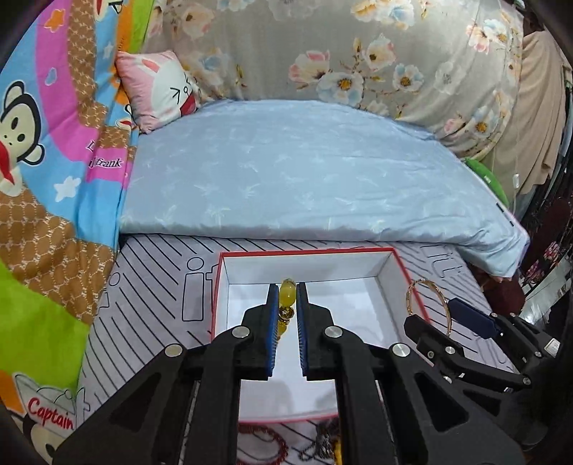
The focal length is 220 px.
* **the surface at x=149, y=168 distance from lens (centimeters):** 42.6
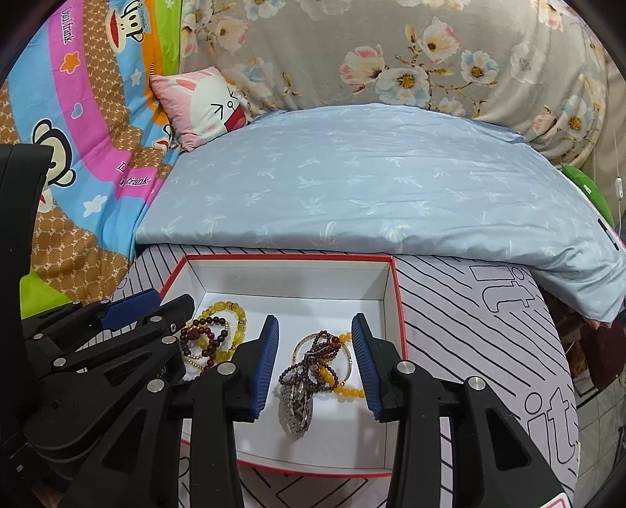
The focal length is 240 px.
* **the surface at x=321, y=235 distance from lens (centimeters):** 30.6
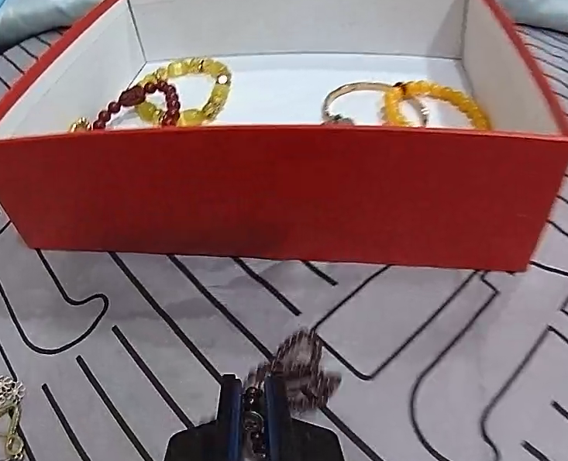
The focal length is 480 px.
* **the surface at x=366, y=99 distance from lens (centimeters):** 26.7
